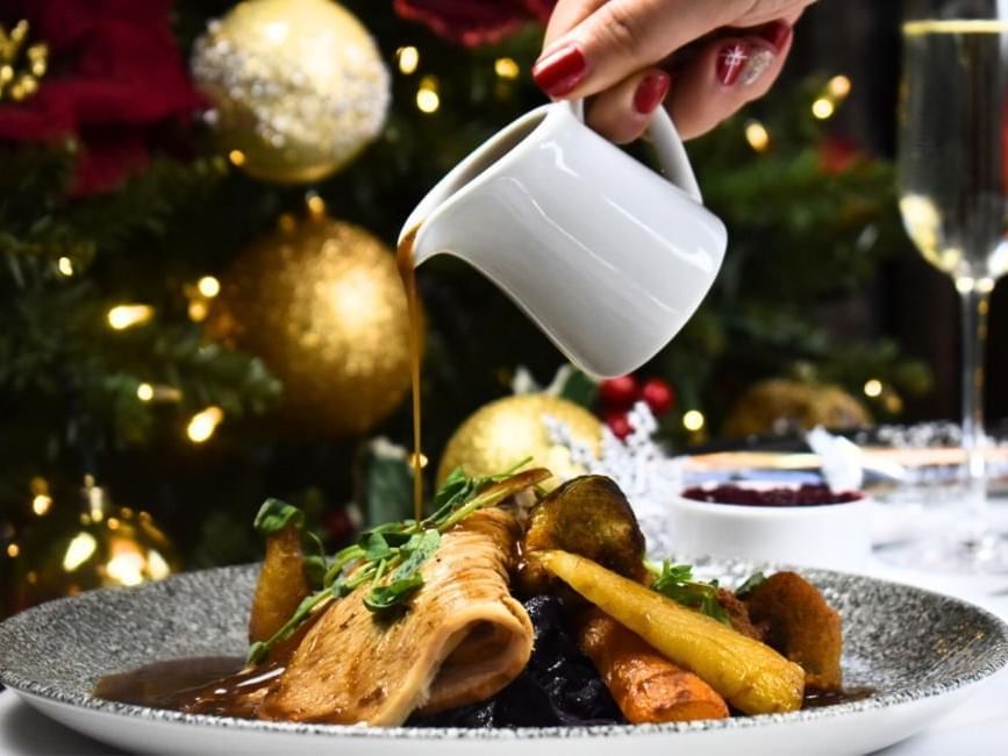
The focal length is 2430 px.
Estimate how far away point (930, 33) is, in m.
0.854
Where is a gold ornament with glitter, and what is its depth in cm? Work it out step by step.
Position in the image: (321, 321)
Edge pixels: (277, 230), (372, 426)
Apparent span = sqrt((372 - 277)**2 + (426 - 230)**2) = 218 px
True span ~ 8.9 cm
Depth = focal length * true span / apparent span = 2430 * 8.9 / 218 = 99.2 cm
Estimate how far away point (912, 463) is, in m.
0.929
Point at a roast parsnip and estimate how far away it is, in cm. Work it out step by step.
Position in the image: (688, 637)
Edge pixels: (537, 554), (800, 703)
Apparent span = sqrt((800 - 537)**2 + (703 - 554)**2) = 302 px
True span ~ 7.2 cm
Depth = focal length * true span / apparent span = 2430 * 7.2 / 302 = 57.9 cm
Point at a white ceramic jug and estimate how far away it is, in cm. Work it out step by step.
Position in the image: (579, 234)
Edge pixels: (449, 173), (705, 292)
Apparent span = sqrt((705 - 449)**2 + (292 - 173)**2) = 282 px
True span ~ 7.4 cm
Depth = focal length * true span / apparent span = 2430 * 7.4 / 282 = 63.8 cm
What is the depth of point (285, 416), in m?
1.021
